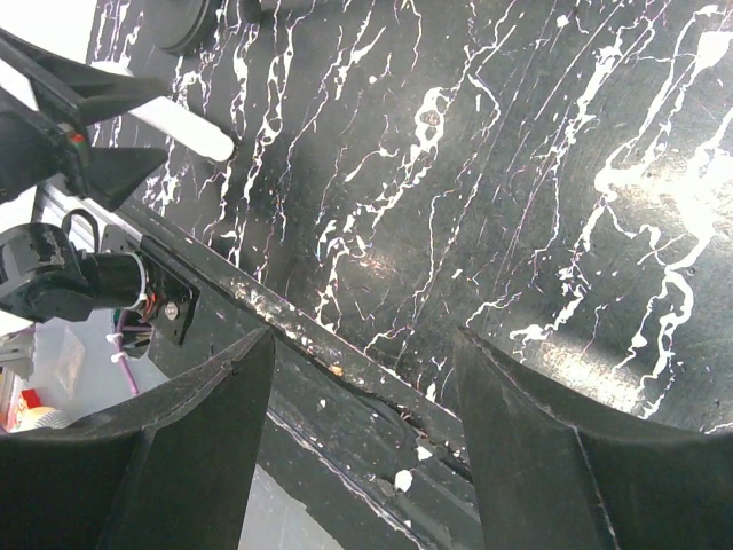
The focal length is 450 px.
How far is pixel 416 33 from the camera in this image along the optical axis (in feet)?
1.06

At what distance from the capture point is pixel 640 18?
9.65 inches

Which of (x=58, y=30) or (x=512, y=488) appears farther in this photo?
(x=58, y=30)

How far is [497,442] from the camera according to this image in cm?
10.0

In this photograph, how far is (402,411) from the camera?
0.35 metres

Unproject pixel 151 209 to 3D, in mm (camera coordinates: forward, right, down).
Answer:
(517, -249, -82)

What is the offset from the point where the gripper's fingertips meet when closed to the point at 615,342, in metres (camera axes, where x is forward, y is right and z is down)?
(0.105, 0.143, 0.016)

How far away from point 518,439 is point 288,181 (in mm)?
344

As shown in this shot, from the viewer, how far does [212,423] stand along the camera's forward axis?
0.09 meters

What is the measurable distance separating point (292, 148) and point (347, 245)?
10.5 cm

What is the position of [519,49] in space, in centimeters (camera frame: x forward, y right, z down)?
(28.2, 9.6, -14.5)

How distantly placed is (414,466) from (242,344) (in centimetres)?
24.8

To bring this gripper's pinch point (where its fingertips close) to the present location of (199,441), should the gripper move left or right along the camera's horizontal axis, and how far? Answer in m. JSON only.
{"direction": "left", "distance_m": 0.030}

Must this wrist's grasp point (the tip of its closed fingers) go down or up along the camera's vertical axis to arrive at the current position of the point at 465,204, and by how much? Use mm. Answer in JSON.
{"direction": "up", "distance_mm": 70}

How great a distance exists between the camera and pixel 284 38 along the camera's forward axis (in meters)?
0.39

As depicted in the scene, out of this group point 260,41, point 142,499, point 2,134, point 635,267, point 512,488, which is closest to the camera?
point 142,499

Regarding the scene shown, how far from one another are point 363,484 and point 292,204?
0.24m

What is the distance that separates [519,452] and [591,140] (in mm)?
231

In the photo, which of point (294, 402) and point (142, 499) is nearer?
point (142, 499)

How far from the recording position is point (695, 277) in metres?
0.23

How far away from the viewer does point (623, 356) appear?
0.25 meters

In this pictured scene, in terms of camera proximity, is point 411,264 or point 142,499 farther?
point 411,264

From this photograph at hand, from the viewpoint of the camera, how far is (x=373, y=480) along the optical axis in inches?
13.77

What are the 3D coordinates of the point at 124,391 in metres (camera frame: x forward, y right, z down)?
(0.553, -0.301, 0.138)

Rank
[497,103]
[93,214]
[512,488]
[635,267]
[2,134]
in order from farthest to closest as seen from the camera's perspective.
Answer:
[93,214] → [2,134] → [497,103] → [635,267] → [512,488]

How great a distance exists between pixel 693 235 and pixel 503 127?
0.410 feet

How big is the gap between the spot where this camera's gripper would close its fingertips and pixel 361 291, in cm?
20.4
